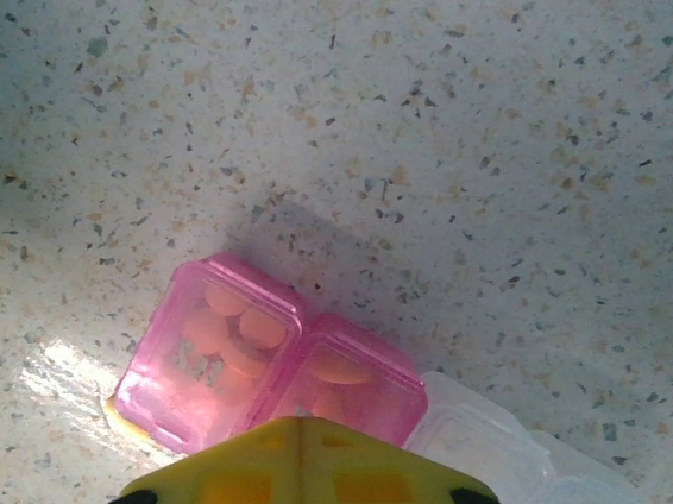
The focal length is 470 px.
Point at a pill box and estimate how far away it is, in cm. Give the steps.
Position in the image: (225, 322)
Endpoints: (151, 323), (260, 386)
Apparent size = sqrt((260 - 151)**2 + (386 - 323)**2) = 126 px
Actual size ~ 2.8 cm
Distance = focal length * actual size / apparent size = 470 * 2.8 / 126 = 10.4 cm
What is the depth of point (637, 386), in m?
0.110
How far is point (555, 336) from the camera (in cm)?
11.0
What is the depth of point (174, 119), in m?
0.110
